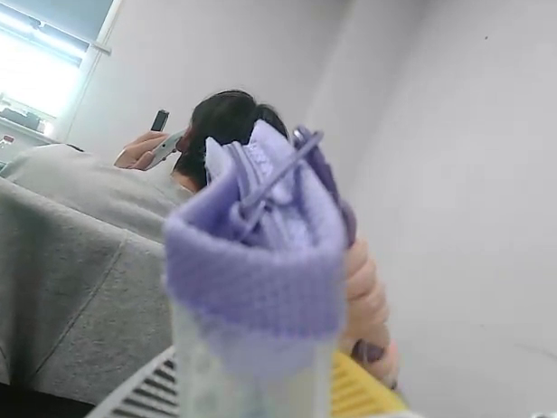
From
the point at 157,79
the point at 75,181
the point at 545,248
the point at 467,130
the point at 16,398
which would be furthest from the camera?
the point at 157,79

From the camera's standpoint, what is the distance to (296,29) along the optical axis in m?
2.252

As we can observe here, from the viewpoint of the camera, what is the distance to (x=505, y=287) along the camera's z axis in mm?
901

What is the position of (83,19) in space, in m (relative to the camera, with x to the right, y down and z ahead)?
(-1.058, -1.029, 2.215)

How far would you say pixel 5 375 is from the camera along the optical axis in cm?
44.7

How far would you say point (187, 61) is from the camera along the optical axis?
7.313 ft

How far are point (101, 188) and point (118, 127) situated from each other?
1.795 m

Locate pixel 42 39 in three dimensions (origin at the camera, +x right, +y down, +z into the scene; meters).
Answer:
(-1.288, -0.927, 2.226)

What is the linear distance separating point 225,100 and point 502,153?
761 millimetres

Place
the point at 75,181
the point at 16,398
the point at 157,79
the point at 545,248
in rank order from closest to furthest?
1. the point at 16,398
2. the point at 75,181
3. the point at 545,248
4. the point at 157,79

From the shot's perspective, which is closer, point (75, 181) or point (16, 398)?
point (16, 398)

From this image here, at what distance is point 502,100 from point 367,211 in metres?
0.603

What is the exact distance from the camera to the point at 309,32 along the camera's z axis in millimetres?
2257

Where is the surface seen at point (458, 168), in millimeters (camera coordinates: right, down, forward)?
(522, -117, 1202)

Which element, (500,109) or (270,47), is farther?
(270,47)

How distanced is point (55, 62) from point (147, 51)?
20.57 inches

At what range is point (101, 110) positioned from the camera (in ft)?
7.198

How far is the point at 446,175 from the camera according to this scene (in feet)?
4.083

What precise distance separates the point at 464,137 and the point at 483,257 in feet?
1.372

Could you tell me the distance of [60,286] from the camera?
0.459 meters

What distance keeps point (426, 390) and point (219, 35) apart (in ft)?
6.449

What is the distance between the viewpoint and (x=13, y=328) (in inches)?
17.63

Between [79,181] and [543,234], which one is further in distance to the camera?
[543,234]
